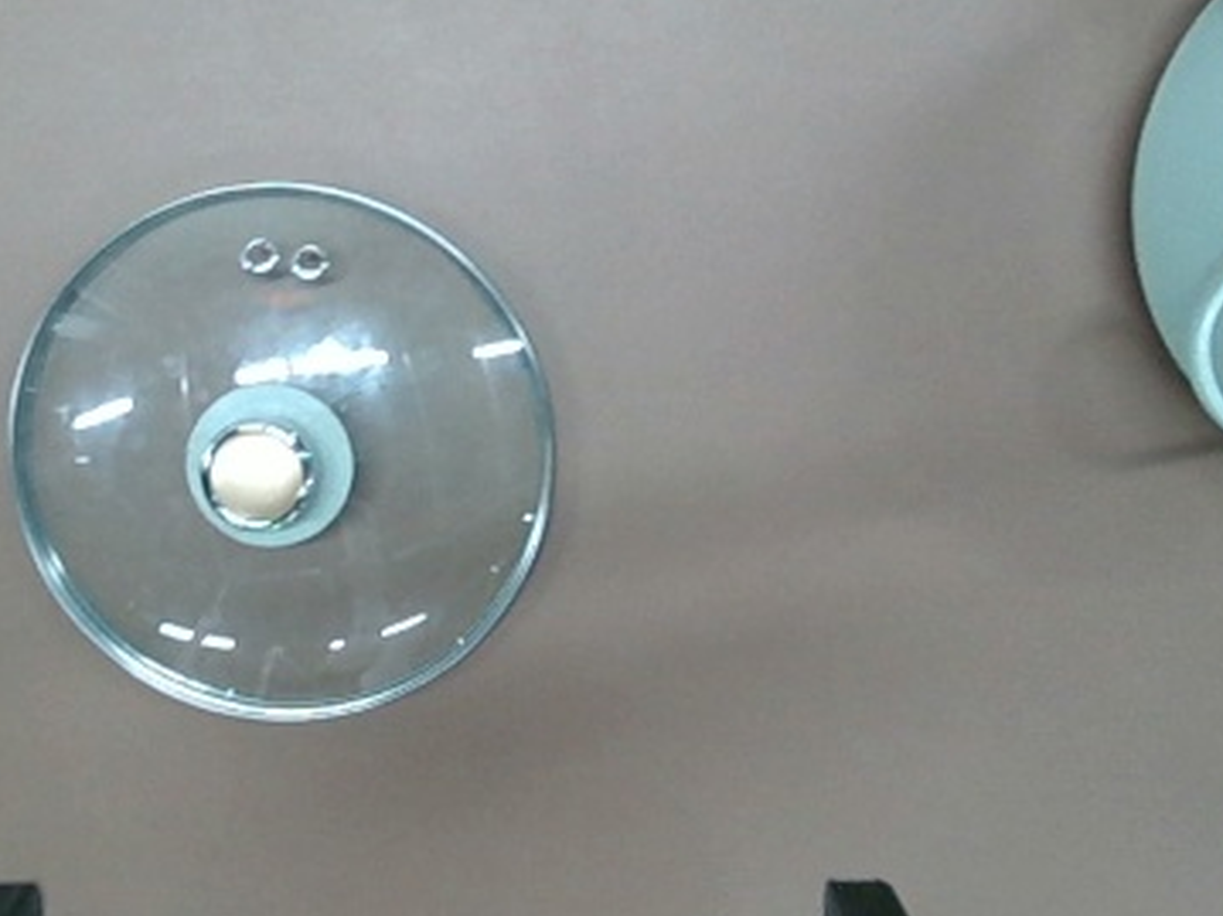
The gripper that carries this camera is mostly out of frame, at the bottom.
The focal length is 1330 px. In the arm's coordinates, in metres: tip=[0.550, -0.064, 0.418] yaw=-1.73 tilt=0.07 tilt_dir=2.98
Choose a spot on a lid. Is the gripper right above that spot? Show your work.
Lid: pixel (287, 440)
Going straight down, the gripper lands at: (499, 401)
Gap right in the image ≈ -0.087 m
Gap up in the image ≈ -0.009 m
Image right, in the arm's axes = (cos(yaw), sin(yaw)) = (cos(-1.73), sin(-1.73)) = (-0.159, -0.987)
Image up, in the arm's axes = (-sin(yaw), cos(yaw)) = (0.987, -0.159)
Move = gap right * image right + gap up * image up = -0.087 * (-0.159, -0.987) + (-0.009) * (0.987, -0.159) = (0.005, 0.087) m
Target = tip + move = (0.550, -0.064) + (0.005, 0.087) = (0.555, 0.023) m
Distance to move = sqrt(0.005^2 + 0.087^2) = 0.087 m
Lined up (within 0.02 m)? 0.087 >= 0.02, so no
